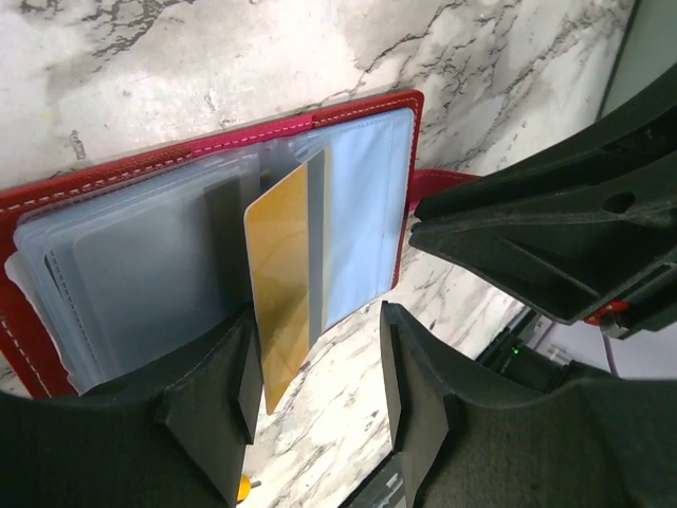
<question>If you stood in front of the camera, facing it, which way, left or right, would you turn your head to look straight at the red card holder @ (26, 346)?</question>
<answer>Right</answer>
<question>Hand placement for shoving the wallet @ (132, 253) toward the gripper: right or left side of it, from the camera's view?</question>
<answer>Left</answer>
